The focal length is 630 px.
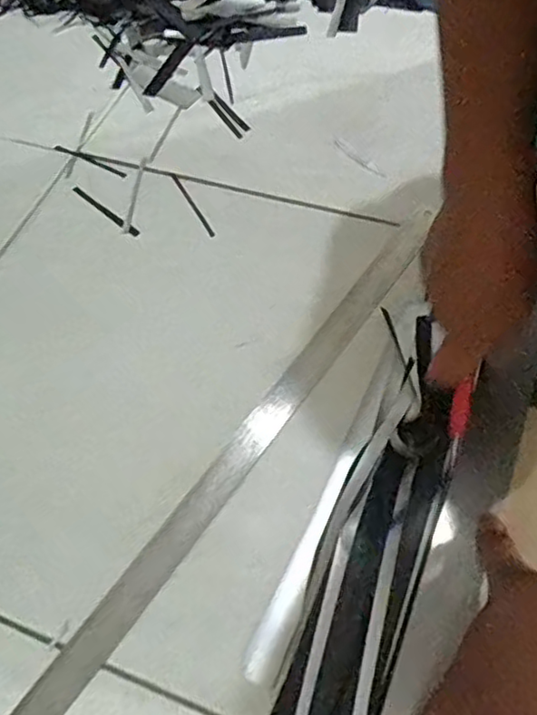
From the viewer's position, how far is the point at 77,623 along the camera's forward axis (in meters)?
0.458

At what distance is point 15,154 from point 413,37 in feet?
1.506

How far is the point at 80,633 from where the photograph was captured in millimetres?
455

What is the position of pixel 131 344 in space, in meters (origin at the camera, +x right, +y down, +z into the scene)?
(-0.114, -0.014, 0.553)

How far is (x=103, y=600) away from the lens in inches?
18.15

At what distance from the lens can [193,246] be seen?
59.4cm

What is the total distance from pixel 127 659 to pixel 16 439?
0.613 feet

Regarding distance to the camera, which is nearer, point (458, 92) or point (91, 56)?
point (458, 92)

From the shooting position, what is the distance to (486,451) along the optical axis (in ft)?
1.418

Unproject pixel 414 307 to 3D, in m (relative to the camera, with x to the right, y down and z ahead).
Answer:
(0.124, -0.044, 0.521)

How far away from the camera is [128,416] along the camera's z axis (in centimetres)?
52.0

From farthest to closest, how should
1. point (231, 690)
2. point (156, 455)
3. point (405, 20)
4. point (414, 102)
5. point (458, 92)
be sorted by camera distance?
point (405, 20) → point (414, 102) → point (156, 455) → point (231, 690) → point (458, 92)

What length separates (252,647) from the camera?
431 millimetres

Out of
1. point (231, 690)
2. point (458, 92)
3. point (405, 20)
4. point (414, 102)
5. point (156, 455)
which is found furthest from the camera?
point (405, 20)

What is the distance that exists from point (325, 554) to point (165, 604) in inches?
4.44

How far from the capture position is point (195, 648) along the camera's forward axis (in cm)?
43.9

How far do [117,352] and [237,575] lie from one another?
0.689 feet

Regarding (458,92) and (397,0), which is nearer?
(458,92)

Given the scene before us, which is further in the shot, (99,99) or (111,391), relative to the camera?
(99,99)

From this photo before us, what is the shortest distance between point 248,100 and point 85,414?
0.384m

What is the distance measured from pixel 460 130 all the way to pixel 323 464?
0.254 metres

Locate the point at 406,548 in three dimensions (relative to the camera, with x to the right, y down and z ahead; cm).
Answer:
(9.2, 12.1, 42.1)

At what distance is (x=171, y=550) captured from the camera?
1.543 feet
